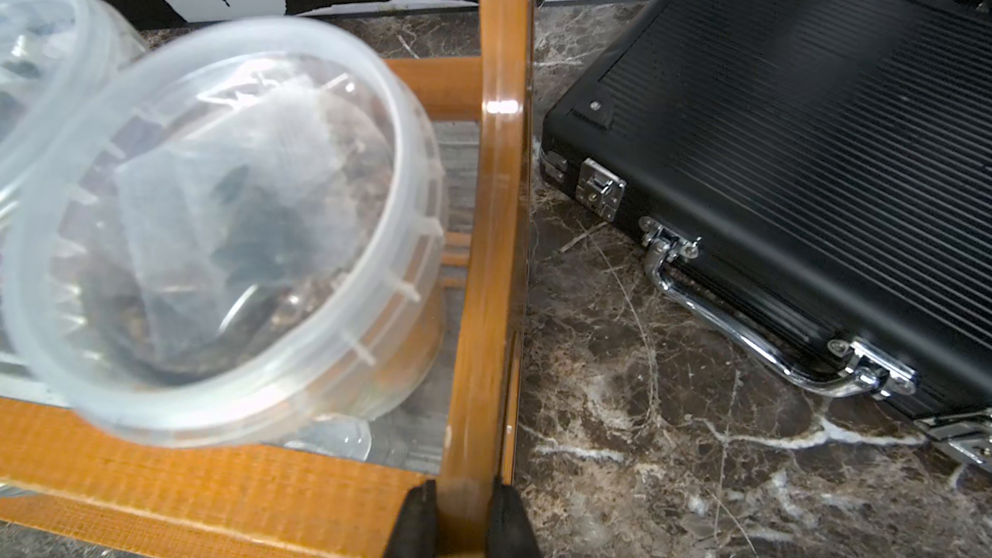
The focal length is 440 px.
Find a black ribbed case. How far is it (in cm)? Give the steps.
Location: (837, 168)
Edge pixels: (784, 378), (966, 8)
Span in the image = sqrt((966 - 784)^2 + (378 - 8)^2) = 412 px
Real span ≈ 22.1 cm
Distance = focal length * real span / span in the image = 440 * 22.1 / 412 = 23.6 cm
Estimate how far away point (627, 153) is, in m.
0.245
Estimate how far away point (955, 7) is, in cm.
24.9
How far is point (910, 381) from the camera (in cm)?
19.6
